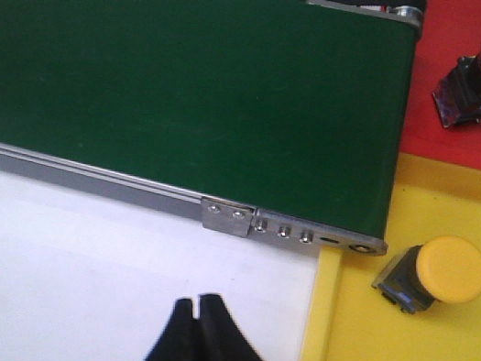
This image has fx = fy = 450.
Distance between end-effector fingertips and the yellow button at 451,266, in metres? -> 0.195
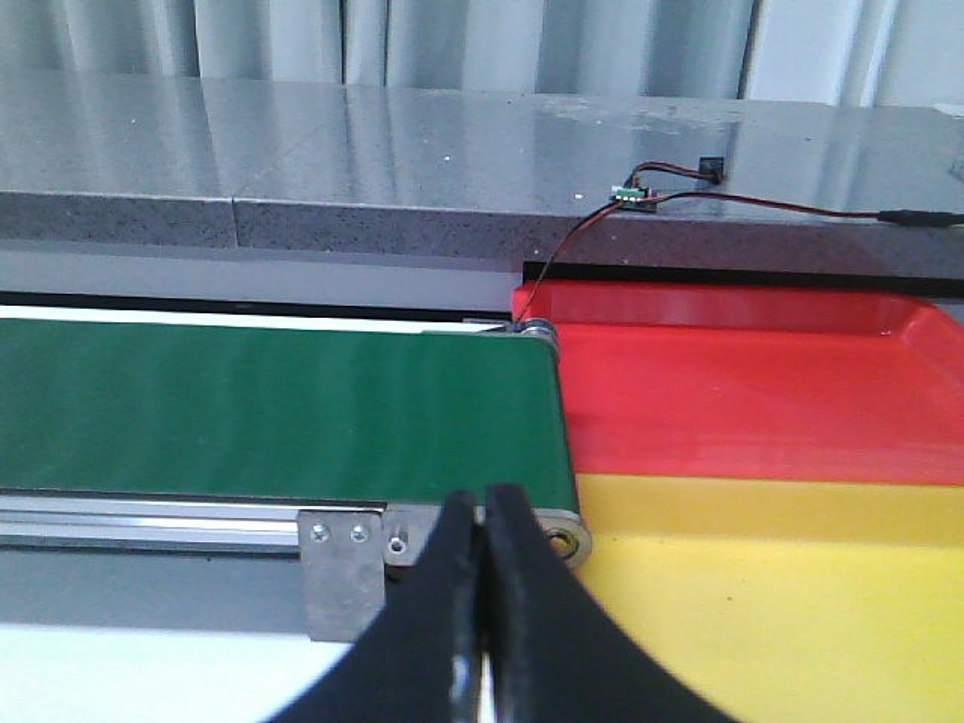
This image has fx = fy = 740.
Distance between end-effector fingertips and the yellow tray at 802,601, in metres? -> 0.279
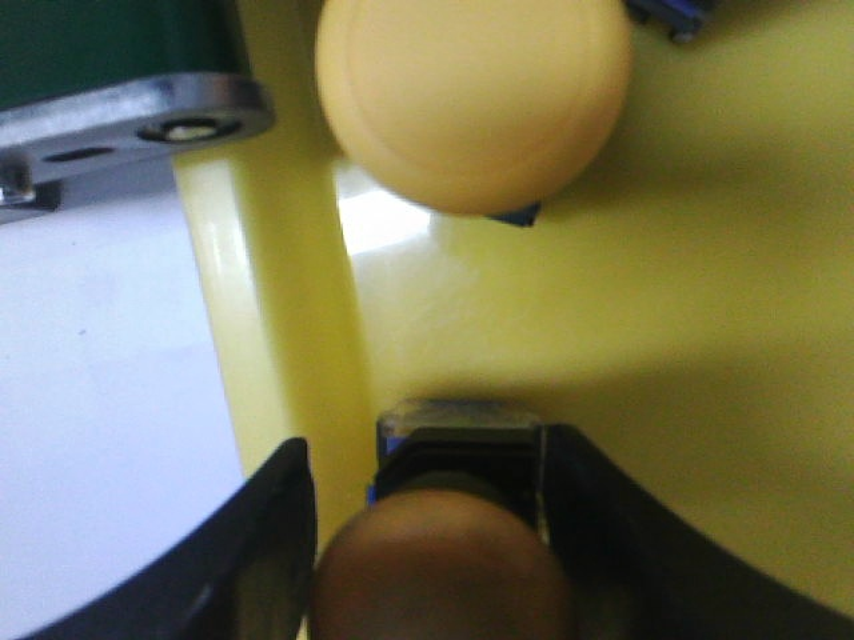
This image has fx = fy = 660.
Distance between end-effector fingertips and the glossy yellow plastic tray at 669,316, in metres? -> 0.073
